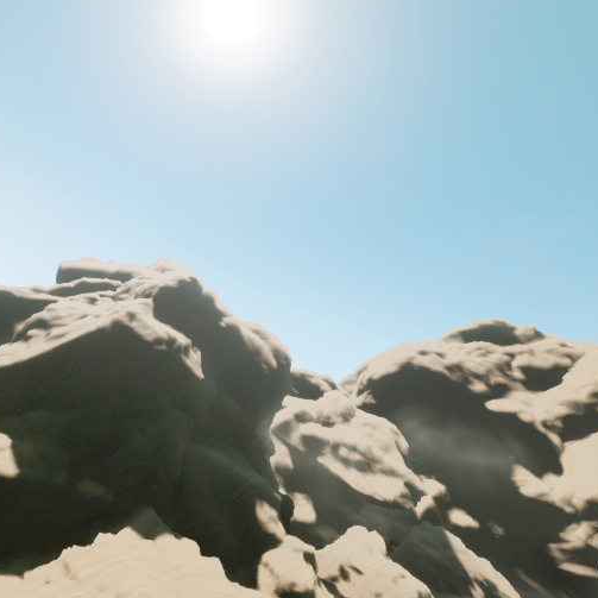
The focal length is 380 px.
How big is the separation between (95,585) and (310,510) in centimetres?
6067

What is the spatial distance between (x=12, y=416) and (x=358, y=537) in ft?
176

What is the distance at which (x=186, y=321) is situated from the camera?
188 ft

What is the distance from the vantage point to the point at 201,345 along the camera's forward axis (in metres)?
57.4

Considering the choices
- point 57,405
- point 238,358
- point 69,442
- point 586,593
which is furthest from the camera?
point 586,593

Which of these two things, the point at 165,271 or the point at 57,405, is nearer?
the point at 57,405

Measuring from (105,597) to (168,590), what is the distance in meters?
5.47

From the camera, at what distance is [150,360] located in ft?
147

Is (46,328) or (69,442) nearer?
(69,442)

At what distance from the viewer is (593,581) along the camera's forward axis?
272 feet

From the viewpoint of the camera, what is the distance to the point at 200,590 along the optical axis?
28645mm

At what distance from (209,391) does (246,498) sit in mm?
14882

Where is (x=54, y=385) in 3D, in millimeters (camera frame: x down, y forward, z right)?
(9657, 39978, -26999)

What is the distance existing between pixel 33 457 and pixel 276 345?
46.8 meters

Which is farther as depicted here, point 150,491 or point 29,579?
point 150,491

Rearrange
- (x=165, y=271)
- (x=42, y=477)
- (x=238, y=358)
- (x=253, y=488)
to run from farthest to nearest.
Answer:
(x=165, y=271)
(x=238, y=358)
(x=253, y=488)
(x=42, y=477)

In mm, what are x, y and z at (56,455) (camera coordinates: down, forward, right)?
(14920, 34408, -22966)

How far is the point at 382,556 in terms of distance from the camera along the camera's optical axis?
59687 mm

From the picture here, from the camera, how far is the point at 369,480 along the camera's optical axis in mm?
76439

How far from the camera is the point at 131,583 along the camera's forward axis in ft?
75.8

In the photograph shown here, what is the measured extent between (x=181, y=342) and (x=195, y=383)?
5.71m

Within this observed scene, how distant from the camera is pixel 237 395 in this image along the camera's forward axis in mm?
61935

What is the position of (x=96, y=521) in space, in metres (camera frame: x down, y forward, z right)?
(19.94, 32.85, -18.11)
